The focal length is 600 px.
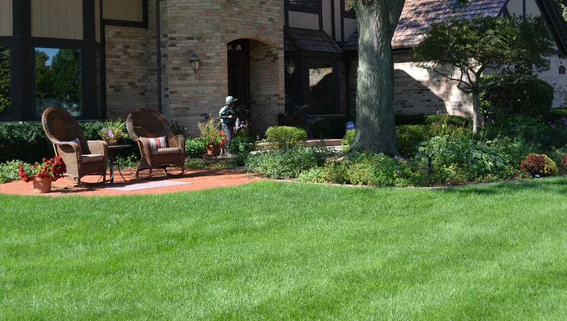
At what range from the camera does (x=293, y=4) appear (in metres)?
18.5

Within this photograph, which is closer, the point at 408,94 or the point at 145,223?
the point at 145,223

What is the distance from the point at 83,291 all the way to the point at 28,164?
20.2 feet

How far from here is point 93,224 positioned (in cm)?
641

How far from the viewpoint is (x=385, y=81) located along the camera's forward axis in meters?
10.9

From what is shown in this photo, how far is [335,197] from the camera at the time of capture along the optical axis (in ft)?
25.6

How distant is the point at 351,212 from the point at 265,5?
1030cm

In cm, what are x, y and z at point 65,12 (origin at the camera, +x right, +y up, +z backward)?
(-491, 333, -1359)

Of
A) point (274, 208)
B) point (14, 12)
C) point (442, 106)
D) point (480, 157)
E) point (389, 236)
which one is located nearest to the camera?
point (389, 236)

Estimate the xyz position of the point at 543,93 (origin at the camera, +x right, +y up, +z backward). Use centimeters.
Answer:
(678, 176, -1572)

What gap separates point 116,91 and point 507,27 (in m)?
9.51

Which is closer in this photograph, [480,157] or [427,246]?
[427,246]

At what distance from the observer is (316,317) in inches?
152

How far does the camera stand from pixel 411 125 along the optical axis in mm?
14688

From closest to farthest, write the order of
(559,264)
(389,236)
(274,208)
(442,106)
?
(559,264) → (389,236) → (274,208) → (442,106)

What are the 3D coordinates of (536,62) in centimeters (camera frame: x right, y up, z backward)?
(604, 235, -1439)

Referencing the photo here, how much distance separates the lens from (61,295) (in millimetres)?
4230

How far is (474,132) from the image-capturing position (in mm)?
13891

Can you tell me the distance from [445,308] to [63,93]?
11.7m

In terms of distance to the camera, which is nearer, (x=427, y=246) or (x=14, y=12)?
(x=427, y=246)

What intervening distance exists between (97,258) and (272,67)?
12.0m

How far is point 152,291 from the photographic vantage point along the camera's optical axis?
4.34 meters

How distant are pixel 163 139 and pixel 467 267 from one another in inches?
289
